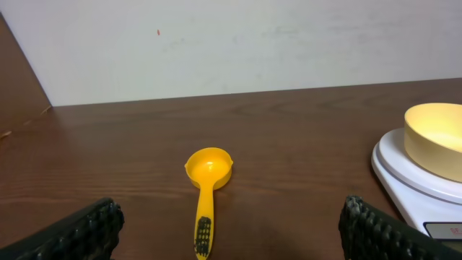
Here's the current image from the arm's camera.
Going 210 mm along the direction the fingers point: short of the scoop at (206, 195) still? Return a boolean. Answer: false
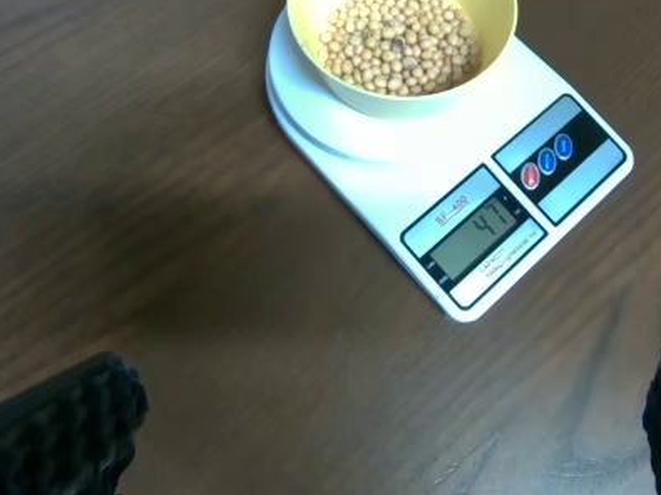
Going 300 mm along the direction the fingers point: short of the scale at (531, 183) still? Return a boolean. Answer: false
